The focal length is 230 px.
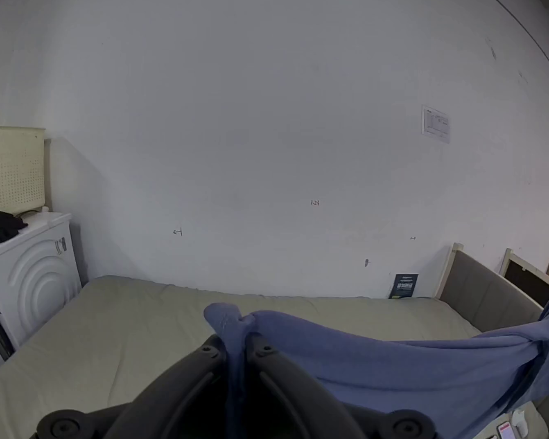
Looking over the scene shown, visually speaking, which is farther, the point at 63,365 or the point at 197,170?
the point at 197,170

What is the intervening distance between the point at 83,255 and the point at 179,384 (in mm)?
1486

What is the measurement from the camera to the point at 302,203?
1.083 meters

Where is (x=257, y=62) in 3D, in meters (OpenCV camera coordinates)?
(-0.050, -0.720, 0.913)

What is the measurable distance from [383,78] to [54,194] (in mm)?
1927

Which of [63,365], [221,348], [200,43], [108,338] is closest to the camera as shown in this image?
[221,348]

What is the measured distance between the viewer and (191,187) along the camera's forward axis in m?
1.022

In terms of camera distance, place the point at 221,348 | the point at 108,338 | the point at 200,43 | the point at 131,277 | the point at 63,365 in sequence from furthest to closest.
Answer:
1. the point at 131,277
2. the point at 200,43
3. the point at 108,338
4. the point at 63,365
5. the point at 221,348

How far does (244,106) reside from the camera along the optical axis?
0.960 metres

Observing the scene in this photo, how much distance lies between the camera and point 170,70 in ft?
2.887

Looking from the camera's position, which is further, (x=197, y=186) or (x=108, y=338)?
(x=197, y=186)

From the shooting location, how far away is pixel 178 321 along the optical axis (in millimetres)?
794

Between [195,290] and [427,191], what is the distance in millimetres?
1330

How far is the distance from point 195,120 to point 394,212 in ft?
3.529

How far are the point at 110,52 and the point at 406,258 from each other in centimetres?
197.0

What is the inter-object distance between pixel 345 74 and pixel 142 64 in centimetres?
97.4

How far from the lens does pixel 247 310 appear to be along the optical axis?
966 mm

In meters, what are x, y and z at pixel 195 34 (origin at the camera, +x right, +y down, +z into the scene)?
(-0.328, -0.898, 0.847)

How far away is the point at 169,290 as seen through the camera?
995 millimetres

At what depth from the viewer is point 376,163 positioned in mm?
1068

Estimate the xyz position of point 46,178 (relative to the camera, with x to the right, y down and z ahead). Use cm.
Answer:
(-133.8, -28.0, 91.6)

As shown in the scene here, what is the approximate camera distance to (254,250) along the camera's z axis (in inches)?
43.92

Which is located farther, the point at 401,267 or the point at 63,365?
the point at 401,267
